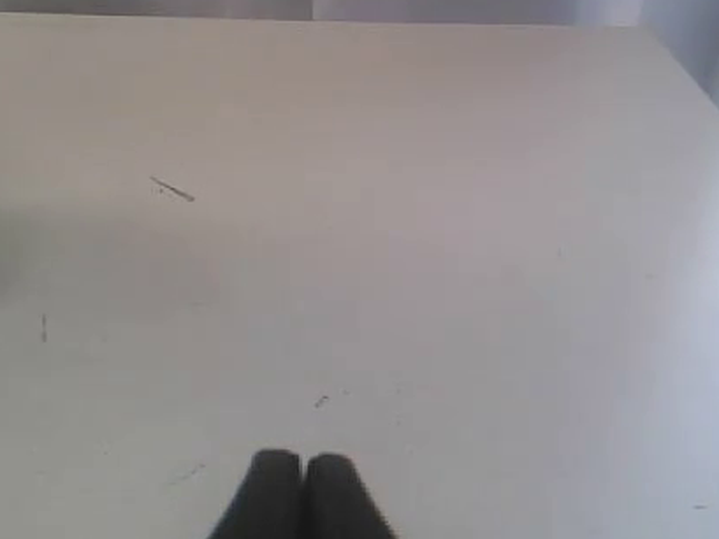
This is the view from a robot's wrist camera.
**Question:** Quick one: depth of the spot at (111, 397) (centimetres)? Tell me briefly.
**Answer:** From where the picture was taken, the spot at (111, 397) is about 34.4 cm away.

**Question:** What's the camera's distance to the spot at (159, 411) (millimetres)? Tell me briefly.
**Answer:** The depth of the spot at (159, 411) is 337 mm.

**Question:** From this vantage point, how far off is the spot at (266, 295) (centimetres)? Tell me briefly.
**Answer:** The spot at (266, 295) lies at roughly 40.4 cm from the camera.

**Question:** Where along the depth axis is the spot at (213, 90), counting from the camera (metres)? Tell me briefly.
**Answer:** Along the camera's viewing axis, the spot at (213, 90) is 0.601 m out.

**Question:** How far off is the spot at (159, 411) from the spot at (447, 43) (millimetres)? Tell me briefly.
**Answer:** The spot at (447, 43) and the spot at (159, 411) are 441 mm apart.

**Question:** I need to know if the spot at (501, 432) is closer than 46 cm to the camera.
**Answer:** yes

